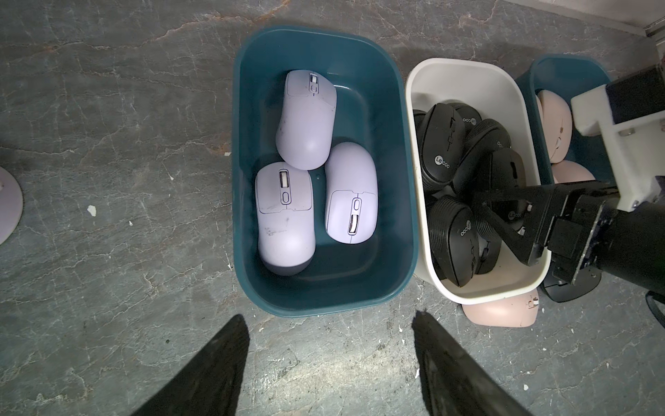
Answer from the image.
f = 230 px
What's the left-right and up-down distance between where the gripper is pointing and the white bin located at (419, 152) (mm)? Roughly is fine.
Answer:
I'd say 94 millimetres right and 17 millimetres up.
Along the gripper's forward direction, how far do the fingertips have left to the white bin located at (419, 152) (mm)? Roughly is fine.
Answer:
Looks like 182 millimetres.
